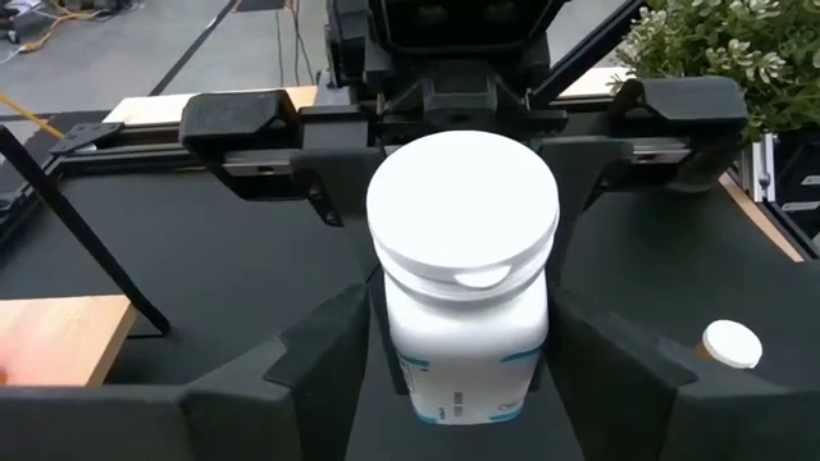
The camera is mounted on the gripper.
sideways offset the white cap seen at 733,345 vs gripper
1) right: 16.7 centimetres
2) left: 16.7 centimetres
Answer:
1)
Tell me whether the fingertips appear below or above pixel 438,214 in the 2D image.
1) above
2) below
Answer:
2)
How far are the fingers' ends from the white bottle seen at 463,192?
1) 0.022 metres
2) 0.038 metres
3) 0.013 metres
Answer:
2)
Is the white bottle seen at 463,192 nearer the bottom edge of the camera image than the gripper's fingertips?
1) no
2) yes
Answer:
1)
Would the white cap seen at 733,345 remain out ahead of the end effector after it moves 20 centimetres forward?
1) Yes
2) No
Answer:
2)
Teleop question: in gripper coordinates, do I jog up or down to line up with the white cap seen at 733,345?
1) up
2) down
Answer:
2)
